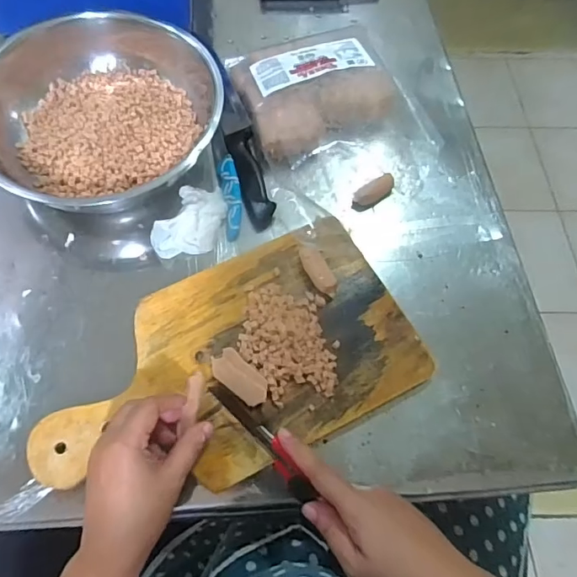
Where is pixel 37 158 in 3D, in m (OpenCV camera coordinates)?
(-0.287, -0.150, 0.499)

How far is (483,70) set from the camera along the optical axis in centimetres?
164.9

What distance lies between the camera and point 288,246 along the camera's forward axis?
485 mm

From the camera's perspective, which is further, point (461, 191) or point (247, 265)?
point (461, 191)

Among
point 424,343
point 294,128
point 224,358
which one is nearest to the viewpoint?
point 224,358

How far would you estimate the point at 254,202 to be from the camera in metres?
0.498

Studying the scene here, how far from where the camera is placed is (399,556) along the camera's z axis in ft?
1.105

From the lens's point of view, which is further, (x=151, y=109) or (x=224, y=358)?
(x=151, y=109)

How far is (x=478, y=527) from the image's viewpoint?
536 mm

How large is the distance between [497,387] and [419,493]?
12.3 centimetres

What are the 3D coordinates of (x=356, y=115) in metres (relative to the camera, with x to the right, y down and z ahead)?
(0.076, -0.202, 0.530)

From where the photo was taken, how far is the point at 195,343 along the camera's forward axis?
1.444 feet

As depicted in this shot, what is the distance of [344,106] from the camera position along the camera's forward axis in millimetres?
526

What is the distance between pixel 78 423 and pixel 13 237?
214 millimetres

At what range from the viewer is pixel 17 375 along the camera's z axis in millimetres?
426

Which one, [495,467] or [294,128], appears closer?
[495,467]

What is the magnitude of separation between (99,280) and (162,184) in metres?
0.120

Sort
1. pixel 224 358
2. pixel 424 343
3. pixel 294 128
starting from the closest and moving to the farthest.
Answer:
pixel 224 358 → pixel 424 343 → pixel 294 128

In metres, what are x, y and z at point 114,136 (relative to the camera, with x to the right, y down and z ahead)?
(-0.192, -0.170, 0.487)

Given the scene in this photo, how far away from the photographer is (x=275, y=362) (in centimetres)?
43.0

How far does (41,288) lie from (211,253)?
0.176m

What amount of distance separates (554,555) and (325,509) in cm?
110.3

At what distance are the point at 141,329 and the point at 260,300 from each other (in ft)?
0.378
